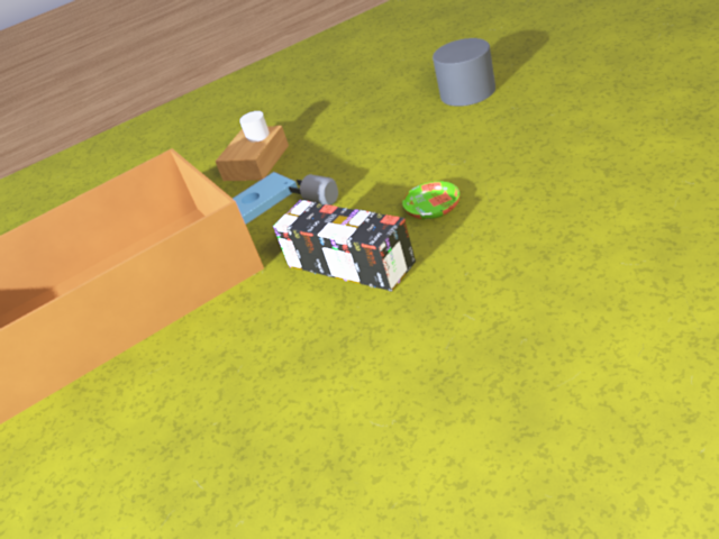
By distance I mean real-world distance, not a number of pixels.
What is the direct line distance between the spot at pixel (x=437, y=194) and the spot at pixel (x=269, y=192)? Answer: 17.4 centimetres
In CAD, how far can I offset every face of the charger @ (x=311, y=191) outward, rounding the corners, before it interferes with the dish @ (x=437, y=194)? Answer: 7.3 centimetres
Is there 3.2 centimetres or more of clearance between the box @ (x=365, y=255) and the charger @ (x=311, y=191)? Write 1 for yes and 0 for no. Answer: 1
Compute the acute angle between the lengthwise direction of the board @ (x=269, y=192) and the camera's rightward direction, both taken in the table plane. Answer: 41°
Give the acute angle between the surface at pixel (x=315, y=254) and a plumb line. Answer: 0°
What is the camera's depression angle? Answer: 37°
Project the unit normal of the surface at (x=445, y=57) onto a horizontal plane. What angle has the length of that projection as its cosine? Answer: 88°
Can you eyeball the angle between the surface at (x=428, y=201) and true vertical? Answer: 89°
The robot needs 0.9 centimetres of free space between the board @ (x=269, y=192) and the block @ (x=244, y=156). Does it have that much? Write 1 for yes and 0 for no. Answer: 1
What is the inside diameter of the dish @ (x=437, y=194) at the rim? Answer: 4.7 centimetres
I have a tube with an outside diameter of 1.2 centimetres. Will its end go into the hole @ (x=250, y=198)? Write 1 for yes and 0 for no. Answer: 1
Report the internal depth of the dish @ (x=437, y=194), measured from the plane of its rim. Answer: 0.9 centimetres
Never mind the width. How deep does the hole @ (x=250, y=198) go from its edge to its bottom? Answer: 0.8 centimetres
